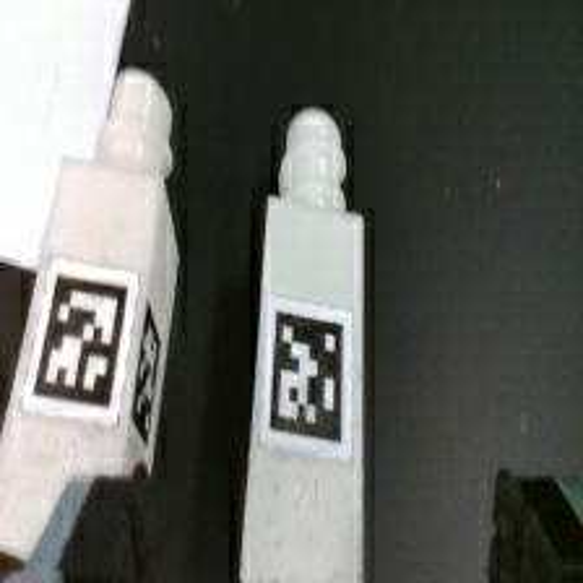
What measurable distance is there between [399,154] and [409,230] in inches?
0.80

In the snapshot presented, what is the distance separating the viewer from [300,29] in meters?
0.184

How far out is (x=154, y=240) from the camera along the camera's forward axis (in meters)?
0.120

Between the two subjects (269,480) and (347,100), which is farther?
(347,100)

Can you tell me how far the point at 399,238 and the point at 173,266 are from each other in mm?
86

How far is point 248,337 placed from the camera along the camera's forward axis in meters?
0.146

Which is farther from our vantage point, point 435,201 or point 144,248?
point 435,201

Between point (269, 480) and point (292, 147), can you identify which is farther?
point (292, 147)

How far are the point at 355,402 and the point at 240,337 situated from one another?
0.162ft

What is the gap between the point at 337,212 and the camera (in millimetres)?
127

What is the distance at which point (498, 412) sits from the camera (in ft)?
0.488

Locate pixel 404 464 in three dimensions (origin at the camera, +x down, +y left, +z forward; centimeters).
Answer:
(3.4, -3.7, 14.1)

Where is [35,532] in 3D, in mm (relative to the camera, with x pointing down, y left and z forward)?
(32, 61, 96)

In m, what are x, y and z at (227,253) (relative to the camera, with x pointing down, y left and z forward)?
(-0.007, 0.025, 0.153)

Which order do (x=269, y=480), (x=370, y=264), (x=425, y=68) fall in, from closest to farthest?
1. (x=269, y=480)
2. (x=370, y=264)
3. (x=425, y=68)

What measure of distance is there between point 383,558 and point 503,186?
4.05 inches

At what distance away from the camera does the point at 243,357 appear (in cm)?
14.4

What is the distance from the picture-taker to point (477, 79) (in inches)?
7.37

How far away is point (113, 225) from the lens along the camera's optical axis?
0.388ft

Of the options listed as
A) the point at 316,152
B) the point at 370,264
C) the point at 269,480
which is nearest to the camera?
the point at 269,480

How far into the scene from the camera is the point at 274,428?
0.109 meters

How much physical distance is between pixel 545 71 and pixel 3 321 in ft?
0.756
